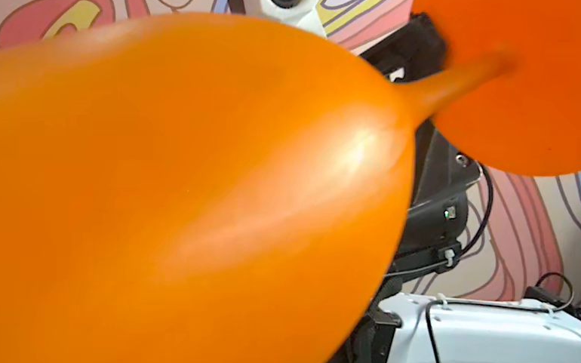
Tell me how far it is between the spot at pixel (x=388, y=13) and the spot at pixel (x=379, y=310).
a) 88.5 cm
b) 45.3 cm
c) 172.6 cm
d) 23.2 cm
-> b
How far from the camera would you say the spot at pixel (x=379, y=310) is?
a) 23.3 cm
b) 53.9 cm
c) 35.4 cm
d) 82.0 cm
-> c
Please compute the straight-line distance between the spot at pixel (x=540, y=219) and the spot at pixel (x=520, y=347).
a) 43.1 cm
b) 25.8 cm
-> a
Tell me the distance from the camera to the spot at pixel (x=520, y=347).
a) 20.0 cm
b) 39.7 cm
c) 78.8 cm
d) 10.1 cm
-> b
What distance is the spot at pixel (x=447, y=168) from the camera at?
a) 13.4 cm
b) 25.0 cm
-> b
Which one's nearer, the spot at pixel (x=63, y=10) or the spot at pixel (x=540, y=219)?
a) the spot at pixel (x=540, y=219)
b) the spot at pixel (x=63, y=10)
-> b
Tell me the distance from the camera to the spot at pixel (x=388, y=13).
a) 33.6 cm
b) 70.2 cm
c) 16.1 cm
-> b
